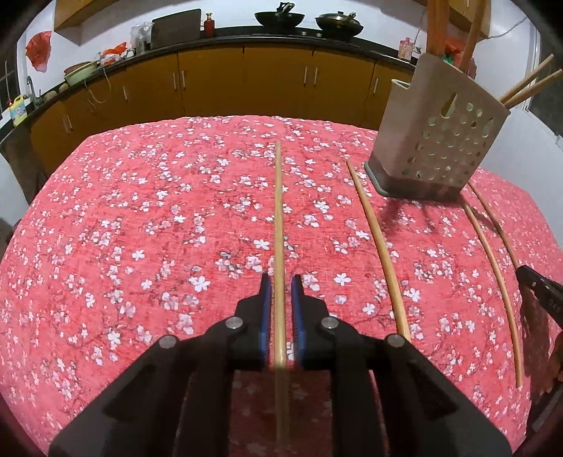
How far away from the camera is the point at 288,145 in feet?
0.768

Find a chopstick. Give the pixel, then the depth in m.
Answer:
[279,225], 0.153 m

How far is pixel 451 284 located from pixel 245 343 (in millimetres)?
165

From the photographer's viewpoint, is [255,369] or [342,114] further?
[342,114]

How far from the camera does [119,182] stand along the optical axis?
18.1cm

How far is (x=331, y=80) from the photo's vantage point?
1002 millimetres

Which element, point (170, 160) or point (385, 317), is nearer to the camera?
point (385, 317)

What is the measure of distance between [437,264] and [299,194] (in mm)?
136

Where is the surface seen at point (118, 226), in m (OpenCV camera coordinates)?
(-0.138, -0.002, 0.145)

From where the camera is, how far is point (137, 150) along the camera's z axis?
220 mm

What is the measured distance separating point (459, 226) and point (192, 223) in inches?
10.43

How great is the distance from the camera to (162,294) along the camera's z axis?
0.383ft

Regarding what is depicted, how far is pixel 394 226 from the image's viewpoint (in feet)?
0.552

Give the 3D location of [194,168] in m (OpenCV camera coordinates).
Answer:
(-0.086, -0.060, 0.198)

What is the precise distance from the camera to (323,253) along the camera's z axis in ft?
0.481

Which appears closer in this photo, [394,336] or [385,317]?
[394,336]

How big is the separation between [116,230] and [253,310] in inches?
5.53

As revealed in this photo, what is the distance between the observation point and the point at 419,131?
13.7 centimetres
